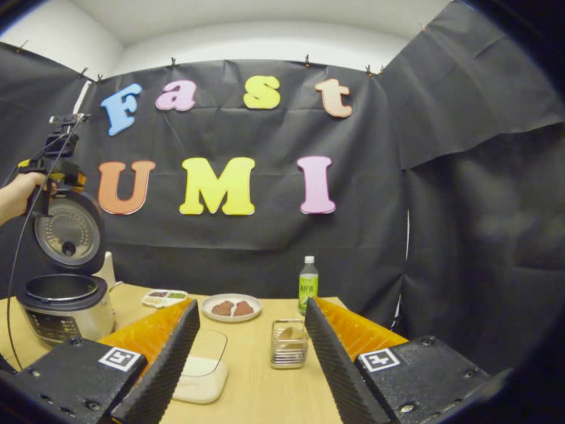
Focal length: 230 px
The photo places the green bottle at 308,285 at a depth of 0.684m.
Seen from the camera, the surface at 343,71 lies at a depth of 1.180m.
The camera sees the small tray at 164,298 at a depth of 0.691m.
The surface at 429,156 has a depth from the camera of 0.857m.
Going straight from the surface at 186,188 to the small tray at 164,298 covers 0.581m.
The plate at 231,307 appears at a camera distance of 0.690m.
